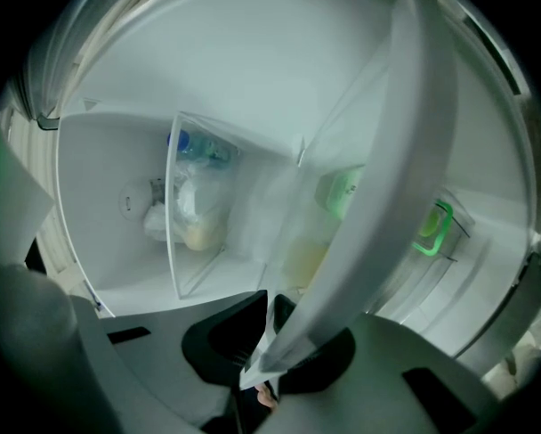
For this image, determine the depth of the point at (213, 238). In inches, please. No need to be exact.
16
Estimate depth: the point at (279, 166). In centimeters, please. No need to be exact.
41
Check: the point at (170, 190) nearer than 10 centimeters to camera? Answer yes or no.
no
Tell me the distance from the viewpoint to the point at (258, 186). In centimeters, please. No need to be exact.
44
